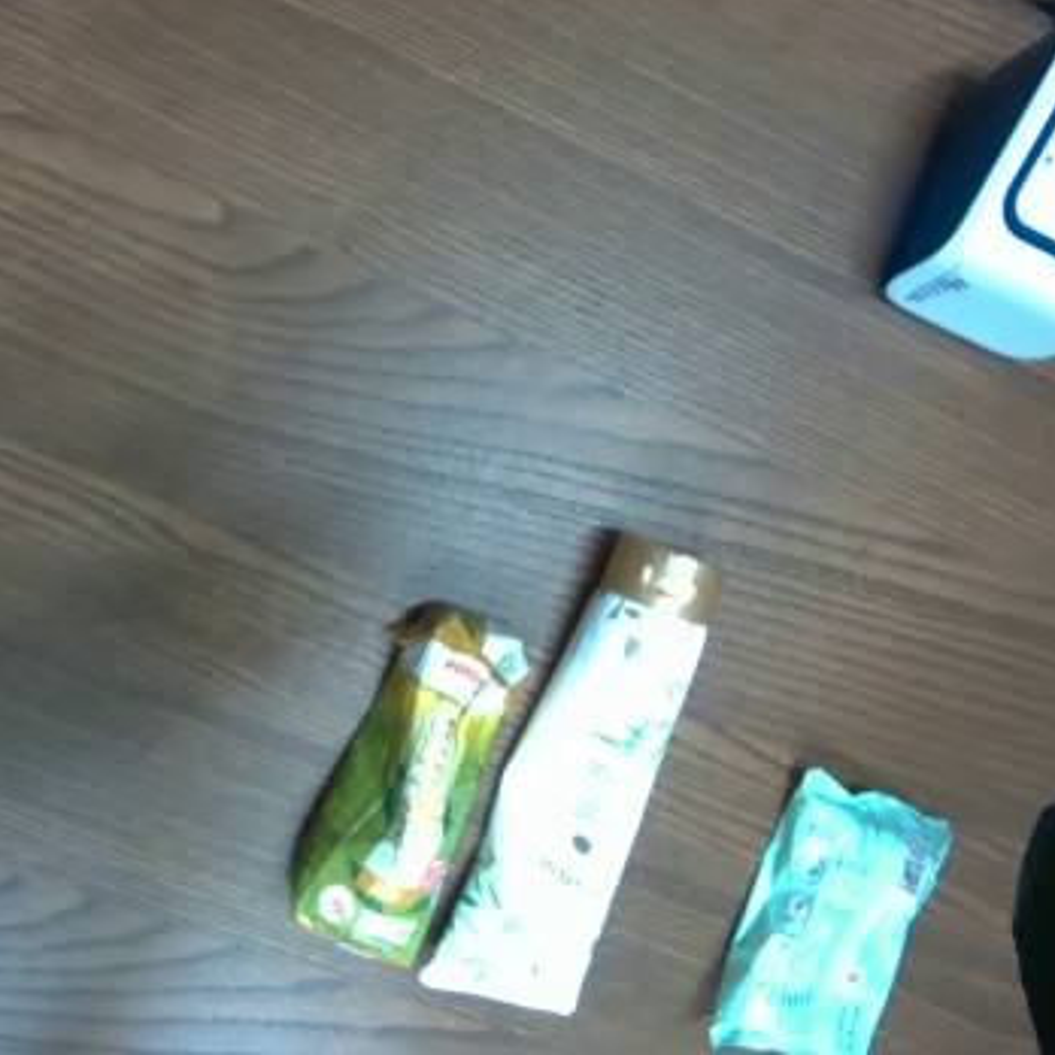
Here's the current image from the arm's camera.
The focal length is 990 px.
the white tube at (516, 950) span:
8.1 in
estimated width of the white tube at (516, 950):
2.4 in
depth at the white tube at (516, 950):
16.2 in
